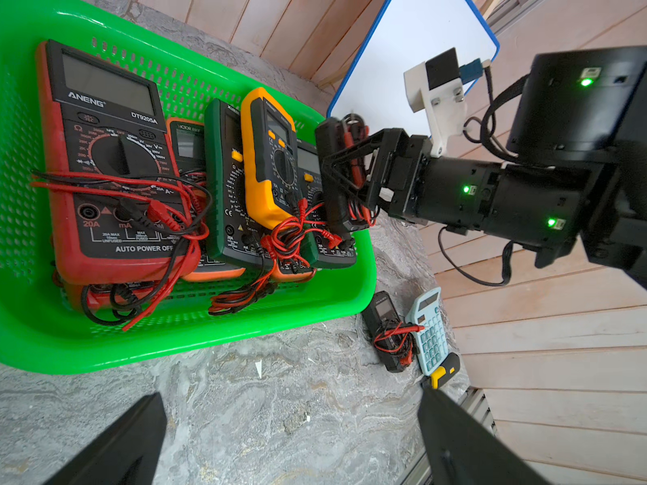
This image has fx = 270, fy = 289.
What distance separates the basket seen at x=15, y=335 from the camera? 0.124 m
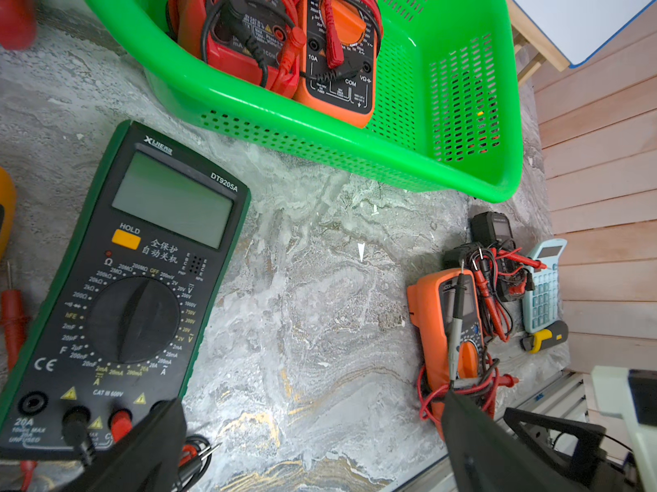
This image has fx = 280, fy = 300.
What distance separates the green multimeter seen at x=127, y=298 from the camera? 0.141 m
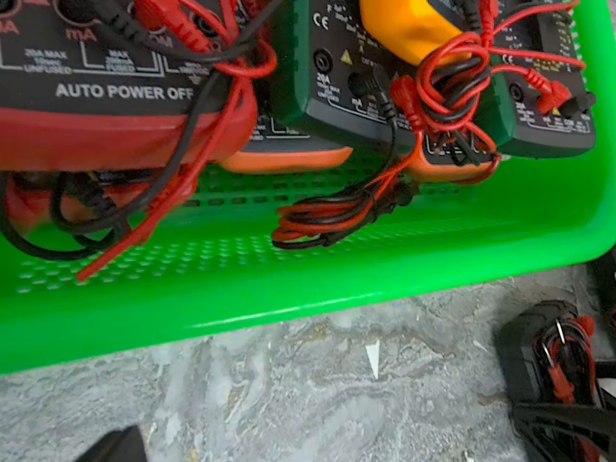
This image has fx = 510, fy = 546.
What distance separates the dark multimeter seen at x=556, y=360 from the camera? 0.320 m
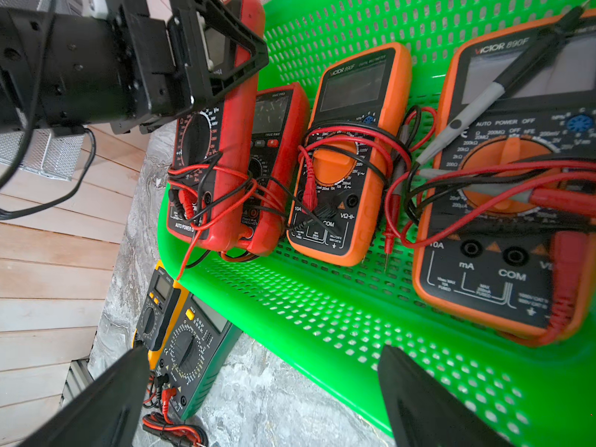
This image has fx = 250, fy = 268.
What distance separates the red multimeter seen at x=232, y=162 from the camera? 0.181 m
